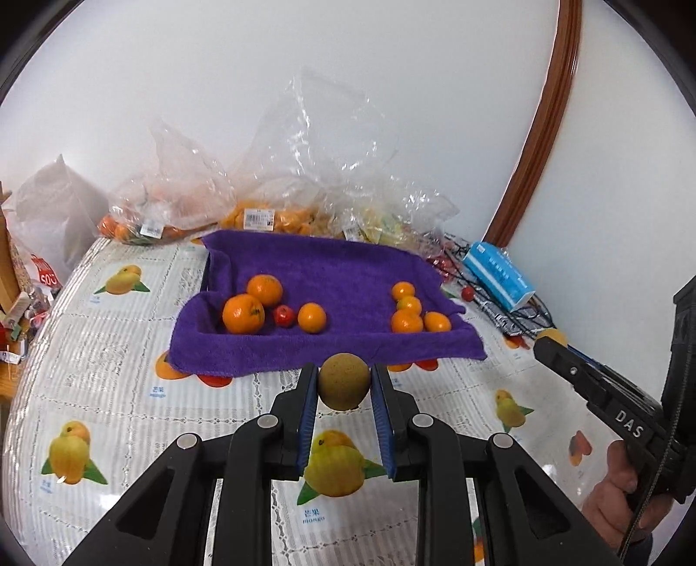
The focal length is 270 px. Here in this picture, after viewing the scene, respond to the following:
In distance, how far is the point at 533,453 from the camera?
0.229m

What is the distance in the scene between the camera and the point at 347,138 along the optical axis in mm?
340

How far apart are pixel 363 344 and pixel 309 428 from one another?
189 mm

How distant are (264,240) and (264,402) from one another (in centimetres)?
24.2

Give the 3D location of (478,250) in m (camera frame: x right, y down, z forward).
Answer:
(0.278, -0.105, 0.494)

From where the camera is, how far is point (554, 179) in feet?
1.616

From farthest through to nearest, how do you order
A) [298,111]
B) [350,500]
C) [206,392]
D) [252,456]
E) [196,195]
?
1. [196,195]
2. [298,111]
3. [206,392]
4. [350,500]
5. [252,456]

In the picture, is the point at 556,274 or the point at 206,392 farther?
the point at 556,274

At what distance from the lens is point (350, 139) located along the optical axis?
34.2 centimetres

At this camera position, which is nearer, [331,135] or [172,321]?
[172,321]

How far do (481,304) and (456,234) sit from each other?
0.324 metres

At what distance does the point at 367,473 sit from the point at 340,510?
0.041 metres

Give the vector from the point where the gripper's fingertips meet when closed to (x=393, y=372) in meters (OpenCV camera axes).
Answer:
(0.058, 0.045, 0.163)

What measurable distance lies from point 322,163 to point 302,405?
28.1 centimetres

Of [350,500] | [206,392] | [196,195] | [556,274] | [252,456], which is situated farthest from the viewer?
[556,274]

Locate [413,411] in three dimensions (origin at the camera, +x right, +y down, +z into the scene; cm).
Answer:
(2.4, 3.7, 8.4)

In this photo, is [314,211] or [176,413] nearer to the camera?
[176,413]

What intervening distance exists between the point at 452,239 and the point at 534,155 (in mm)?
380

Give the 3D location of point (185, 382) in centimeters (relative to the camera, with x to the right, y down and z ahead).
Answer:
(-14.6, 7.5, 21.0)

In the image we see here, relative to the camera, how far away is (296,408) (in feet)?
0.279

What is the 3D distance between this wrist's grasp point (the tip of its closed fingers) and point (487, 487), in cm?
8.8

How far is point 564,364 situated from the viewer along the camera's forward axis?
5.02 inches

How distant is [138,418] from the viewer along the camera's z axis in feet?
0.544

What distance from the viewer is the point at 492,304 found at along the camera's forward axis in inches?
17.69

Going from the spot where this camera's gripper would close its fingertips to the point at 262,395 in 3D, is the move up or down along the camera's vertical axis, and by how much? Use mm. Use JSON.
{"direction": "down", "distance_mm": 51}

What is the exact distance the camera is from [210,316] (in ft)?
0.814

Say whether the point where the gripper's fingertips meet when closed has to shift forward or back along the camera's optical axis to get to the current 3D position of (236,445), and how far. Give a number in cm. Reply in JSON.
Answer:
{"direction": "back", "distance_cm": 6.6}
